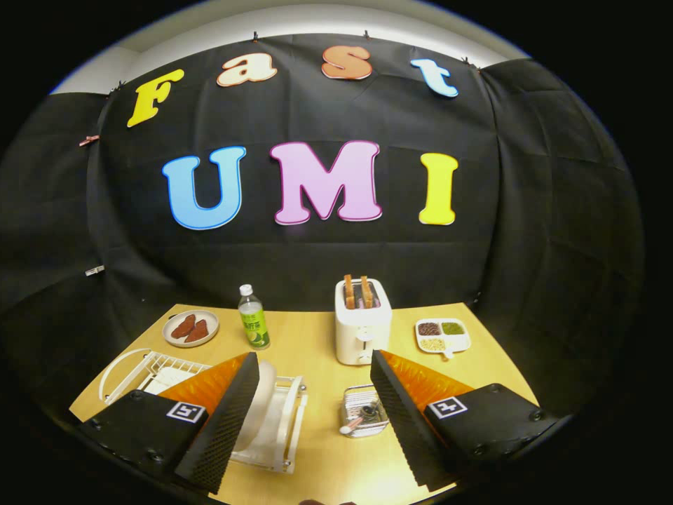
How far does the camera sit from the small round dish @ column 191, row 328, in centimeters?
Roughly 56 cm.
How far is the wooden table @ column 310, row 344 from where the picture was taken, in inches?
Roughly 22 in.
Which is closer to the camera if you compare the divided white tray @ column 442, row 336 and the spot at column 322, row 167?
The divided white tray @ column 442, row 336.
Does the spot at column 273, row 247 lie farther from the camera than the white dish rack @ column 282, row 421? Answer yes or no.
Yes.
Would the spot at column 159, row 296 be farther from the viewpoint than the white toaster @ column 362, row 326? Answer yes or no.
Yes.
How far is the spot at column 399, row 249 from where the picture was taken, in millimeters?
Roughly 789 mm.
